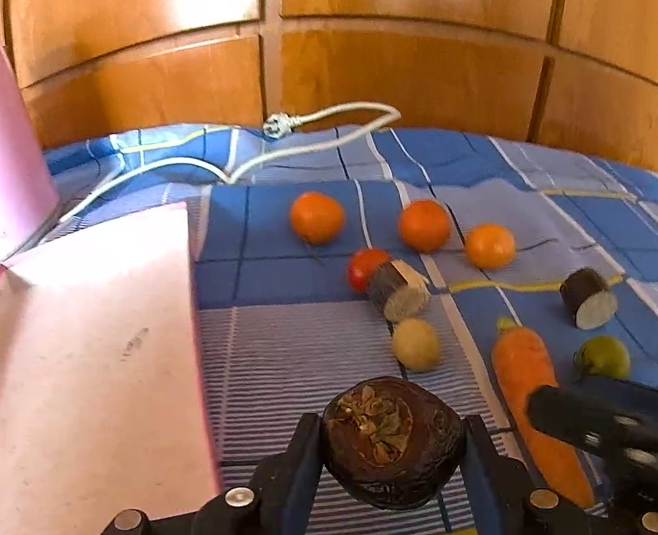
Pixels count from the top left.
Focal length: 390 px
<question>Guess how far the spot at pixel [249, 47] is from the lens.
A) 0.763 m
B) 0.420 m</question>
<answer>B) 0.420 m</answer>
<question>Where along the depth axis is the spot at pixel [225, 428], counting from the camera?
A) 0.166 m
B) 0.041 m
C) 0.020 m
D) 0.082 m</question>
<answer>A) 0.166 m</answer>
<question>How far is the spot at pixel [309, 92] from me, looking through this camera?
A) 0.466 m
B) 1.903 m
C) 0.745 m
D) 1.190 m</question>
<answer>A) 0.466 m</answer>
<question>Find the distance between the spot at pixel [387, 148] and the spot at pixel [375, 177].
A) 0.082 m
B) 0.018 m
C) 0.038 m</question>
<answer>A) 0.082 m</answer>
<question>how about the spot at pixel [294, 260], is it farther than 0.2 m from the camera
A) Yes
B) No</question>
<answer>A) Yes</answer>
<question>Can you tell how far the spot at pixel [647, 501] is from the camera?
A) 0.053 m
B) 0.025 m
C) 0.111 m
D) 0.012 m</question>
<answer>A) 0.053 m</answer>
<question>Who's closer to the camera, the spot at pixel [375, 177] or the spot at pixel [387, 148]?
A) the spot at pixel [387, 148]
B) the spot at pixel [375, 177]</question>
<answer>B) the spot at pixel [375, 177]</answer>
